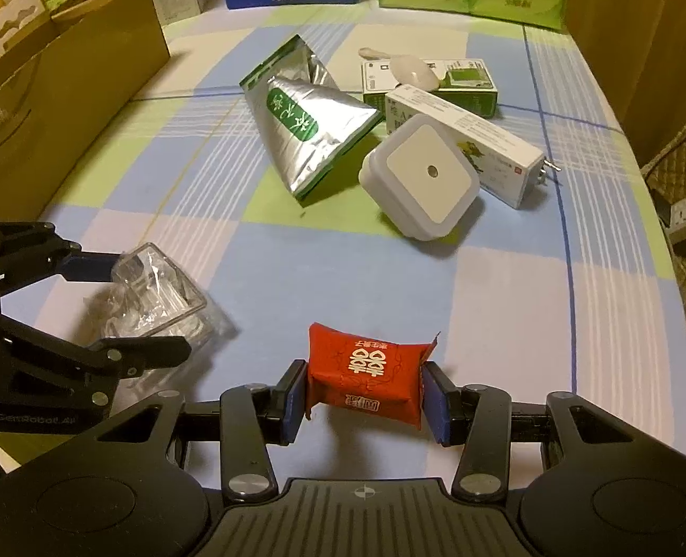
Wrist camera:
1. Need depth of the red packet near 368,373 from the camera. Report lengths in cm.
Around 13 cm.
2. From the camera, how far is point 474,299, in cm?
Around 22 cm.
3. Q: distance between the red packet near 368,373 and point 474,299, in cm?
Around 11 cm.
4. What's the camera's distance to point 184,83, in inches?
Around 16 in.
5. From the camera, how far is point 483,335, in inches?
Around 8 in.
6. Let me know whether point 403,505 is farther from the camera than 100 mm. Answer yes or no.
No.
